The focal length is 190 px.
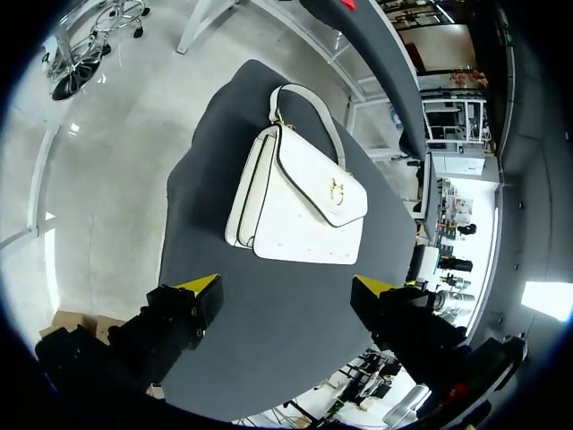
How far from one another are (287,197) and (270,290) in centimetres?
15.0

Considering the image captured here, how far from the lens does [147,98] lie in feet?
2.06

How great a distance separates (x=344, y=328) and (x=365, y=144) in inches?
80.71

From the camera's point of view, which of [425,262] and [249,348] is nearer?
[249,348]

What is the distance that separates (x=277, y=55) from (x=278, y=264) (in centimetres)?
149.7

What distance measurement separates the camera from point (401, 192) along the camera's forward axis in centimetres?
309.5

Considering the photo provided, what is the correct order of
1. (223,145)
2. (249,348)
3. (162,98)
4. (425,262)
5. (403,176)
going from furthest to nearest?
1. (403,176)
2. (425,262)
3. (162,98)
4. (249,348)
5. (223,145)

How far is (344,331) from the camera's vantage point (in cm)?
44.2

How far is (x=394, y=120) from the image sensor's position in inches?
97.94

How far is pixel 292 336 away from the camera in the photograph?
30.0cm

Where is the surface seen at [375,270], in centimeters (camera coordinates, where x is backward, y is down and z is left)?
(-51.5, 17.7, -27.3)

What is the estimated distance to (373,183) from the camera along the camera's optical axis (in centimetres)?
43.9

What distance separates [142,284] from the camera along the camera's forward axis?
0.72 m

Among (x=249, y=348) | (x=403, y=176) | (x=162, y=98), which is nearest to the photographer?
(x=249, y=348)

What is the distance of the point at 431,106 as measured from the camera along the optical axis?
2.12 m

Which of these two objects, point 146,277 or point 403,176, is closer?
point 146,277

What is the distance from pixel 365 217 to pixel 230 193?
332 millimetres

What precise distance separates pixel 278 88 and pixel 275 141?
99 millimetres

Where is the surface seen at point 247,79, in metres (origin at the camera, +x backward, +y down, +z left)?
(-0.197, -0.173, 0.050)

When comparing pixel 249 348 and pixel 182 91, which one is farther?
pixel 182 91

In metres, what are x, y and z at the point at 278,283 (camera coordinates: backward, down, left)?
(-0.266, 0.103, 0.011)

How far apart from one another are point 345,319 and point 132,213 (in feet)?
3.16

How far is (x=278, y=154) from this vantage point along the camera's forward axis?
0.17 m
